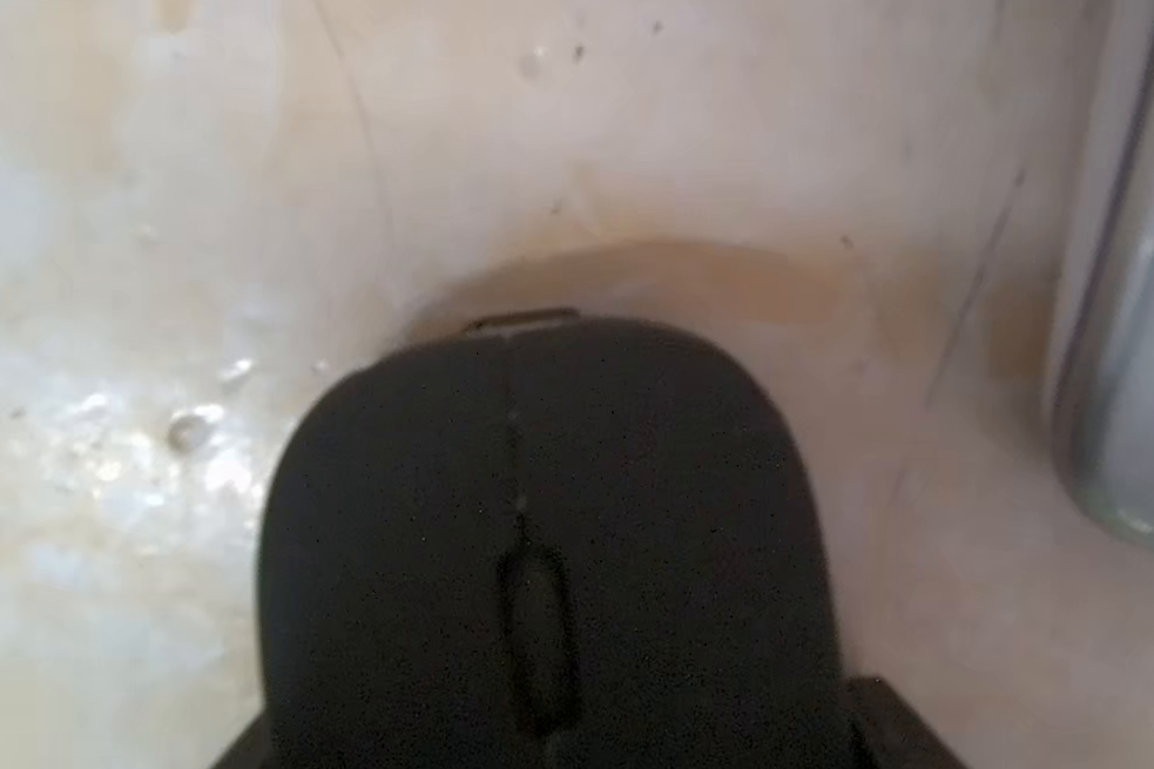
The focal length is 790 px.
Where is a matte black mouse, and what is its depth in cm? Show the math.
Position in the image: (551, 620)
Opposite edges: (267, 702), (837, 649)
Span in pixels = sqrt((837 - 267)^2 + (702 - 649)^2) = 572 px
Physical span: about 5.4 cm
Distance from the camera = focal length * physical span / span in pixels = 790 * 5.4 / 572 = 7.5 cm
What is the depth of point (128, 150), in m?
0.085
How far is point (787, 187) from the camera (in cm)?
8.6
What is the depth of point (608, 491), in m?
0.074
